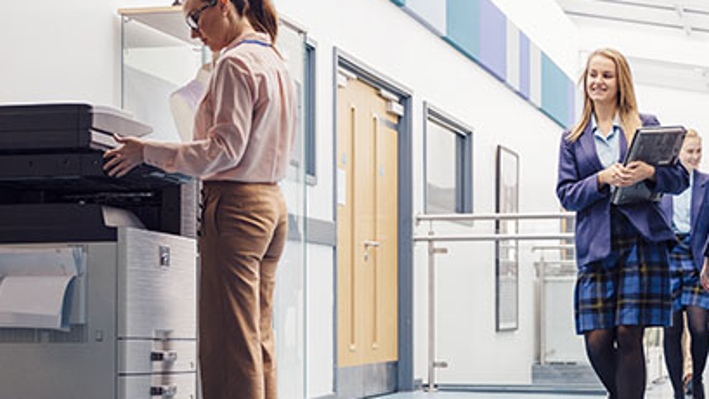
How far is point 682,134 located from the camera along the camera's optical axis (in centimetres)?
390

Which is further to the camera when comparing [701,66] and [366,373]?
[701,66]

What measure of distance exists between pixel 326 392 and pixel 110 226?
3.12 meters

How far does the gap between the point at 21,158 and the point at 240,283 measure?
0.67 meters

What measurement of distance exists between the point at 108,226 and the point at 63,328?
0.29m

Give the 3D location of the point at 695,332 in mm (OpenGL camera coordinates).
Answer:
(1688, -655, -6088)

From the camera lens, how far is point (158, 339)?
3.50m

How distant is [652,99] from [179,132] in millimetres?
14227

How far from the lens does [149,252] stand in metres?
3.43

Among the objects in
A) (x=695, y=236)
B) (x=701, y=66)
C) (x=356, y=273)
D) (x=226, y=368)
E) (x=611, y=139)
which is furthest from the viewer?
(x=701, y=66)

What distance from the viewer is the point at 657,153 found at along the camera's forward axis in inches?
156

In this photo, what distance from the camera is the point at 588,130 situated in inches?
171

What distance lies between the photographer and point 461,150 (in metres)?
9.59

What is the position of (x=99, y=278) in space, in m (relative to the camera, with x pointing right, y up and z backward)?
(-0.67, -0.21, -3.33)

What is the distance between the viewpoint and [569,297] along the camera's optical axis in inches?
306

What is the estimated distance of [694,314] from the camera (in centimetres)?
604

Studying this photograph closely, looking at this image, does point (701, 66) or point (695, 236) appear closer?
point (695, 236)

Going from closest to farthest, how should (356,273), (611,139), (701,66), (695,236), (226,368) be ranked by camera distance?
(226,368)
(611,139)
(695,236)
(356,273)
(701,66)

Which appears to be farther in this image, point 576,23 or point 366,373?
point 576,23

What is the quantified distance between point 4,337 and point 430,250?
485 centimetres

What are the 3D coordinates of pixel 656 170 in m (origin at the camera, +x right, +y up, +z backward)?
(0.98, 0.09, -4.00)

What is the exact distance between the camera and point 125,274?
10.9 feet

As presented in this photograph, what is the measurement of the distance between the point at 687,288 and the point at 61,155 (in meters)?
3.66
